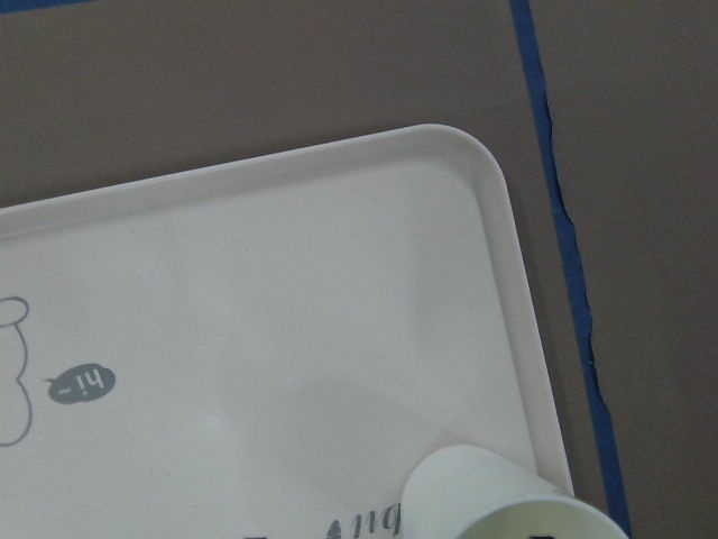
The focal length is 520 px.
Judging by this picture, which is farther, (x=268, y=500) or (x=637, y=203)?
(x=637, y=203)

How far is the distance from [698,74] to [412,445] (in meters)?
0.235

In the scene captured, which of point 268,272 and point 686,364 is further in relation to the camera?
point 686,364

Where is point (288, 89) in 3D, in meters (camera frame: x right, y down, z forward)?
(-0.033, -0.085, 0.243)

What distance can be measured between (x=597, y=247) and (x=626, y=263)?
1.7 centimetres

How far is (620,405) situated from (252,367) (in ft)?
0.593

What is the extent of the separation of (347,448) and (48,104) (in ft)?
0.673

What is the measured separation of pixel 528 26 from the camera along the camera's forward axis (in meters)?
0.255

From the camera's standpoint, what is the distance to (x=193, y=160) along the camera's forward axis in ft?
0.780

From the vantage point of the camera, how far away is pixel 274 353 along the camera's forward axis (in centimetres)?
23.9

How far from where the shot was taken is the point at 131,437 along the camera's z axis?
9.13 inches

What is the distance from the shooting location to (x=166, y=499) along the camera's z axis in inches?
9.18

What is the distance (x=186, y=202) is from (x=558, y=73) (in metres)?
0.189

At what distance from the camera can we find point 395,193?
0.246 m

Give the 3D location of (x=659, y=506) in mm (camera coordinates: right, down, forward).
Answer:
(150, 117, 260)

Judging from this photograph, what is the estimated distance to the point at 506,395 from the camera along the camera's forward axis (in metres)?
0.250

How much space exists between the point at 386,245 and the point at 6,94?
0.598 ft

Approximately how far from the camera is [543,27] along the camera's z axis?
0.256 m

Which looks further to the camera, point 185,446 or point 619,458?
point 619,458

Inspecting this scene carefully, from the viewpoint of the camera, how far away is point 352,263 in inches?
9.59

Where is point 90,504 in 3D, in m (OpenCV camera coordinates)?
(-0.119, 0.103, 0.230)
